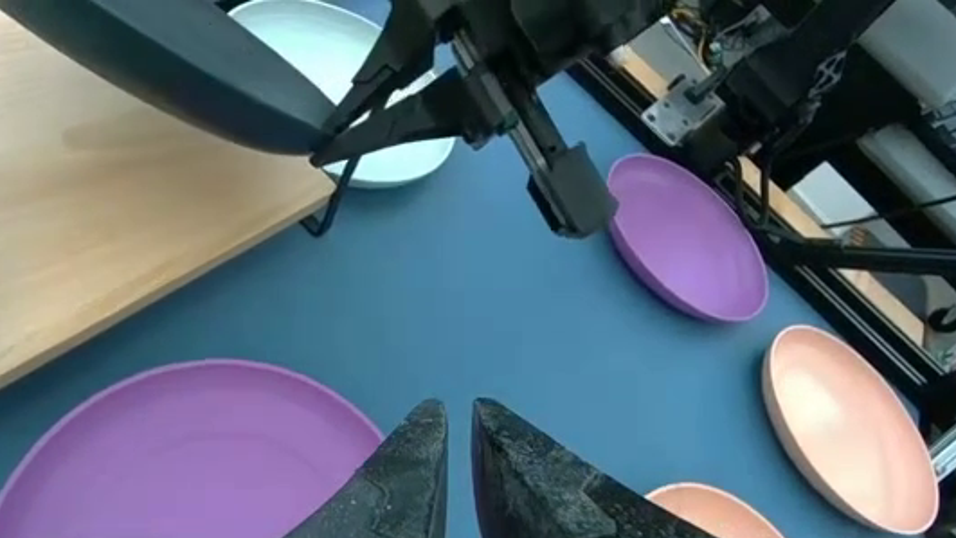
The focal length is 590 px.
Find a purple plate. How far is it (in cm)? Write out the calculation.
Position in the image: (685, 243)
Endpoints: (613, 171), (755, 313)
Span in pixels = sqrt((755 - 613)^2 + (313 - 171)^2) = 201 px
Physical span ≈ 19.0 cm
Depth = focal length * physical span / span in pixels = 590 * 19.0 / 201 = 55.8 cm
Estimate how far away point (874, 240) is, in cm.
77.3
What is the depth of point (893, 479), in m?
0.523
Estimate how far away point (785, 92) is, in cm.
54.8
